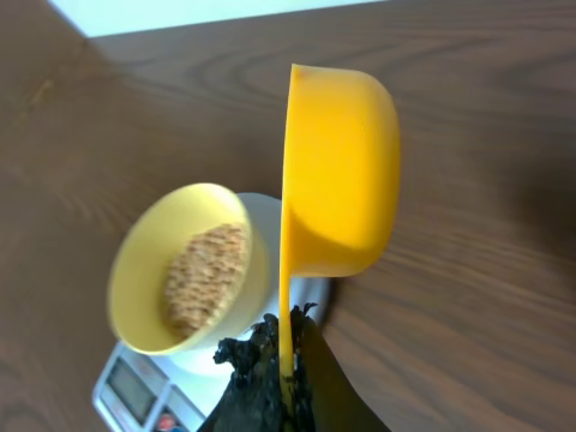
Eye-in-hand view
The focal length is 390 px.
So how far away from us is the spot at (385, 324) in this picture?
255 mm
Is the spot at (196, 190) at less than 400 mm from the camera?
Yes
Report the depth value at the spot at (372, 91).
107 mm
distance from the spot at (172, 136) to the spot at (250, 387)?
472 mm
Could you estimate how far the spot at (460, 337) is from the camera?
232 mm
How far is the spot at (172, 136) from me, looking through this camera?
494 mm
